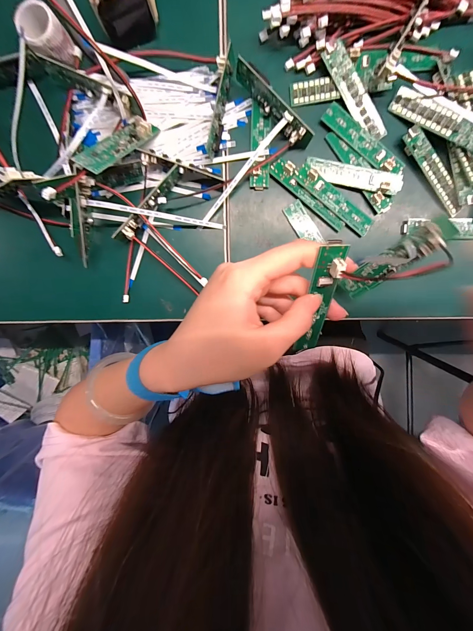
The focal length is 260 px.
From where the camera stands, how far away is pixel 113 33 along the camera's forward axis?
229 millimetres

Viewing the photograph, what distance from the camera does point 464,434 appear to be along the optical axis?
25.0 centimetres

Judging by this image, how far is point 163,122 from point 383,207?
21.5 cm

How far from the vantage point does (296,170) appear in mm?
228

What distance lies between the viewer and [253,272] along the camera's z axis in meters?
0.134

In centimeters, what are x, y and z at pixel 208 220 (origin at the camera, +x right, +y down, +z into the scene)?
(-2.6, -8.9, 23.9)

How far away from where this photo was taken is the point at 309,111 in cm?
22.6

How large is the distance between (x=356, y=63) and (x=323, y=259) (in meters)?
0.203

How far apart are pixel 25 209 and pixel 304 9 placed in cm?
29.5

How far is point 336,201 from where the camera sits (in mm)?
232

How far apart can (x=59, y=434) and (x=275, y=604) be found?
21.3 centimetres

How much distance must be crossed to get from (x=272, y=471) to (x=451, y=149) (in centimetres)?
32.4

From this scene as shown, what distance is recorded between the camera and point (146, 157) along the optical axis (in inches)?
8.72

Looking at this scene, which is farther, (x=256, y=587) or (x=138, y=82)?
(x=138, y=82)

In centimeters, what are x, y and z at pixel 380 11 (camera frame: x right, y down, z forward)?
(11.6, -24.4, 20.6)

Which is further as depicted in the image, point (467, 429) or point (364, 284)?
point (467, 429)

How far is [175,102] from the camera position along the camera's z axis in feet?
0.755

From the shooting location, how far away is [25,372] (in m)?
0.593

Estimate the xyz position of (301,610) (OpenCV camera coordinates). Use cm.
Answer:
(3.9, 17.7, 15.3)

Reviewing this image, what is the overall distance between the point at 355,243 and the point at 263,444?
0.704 feet

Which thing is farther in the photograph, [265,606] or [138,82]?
[138,82]
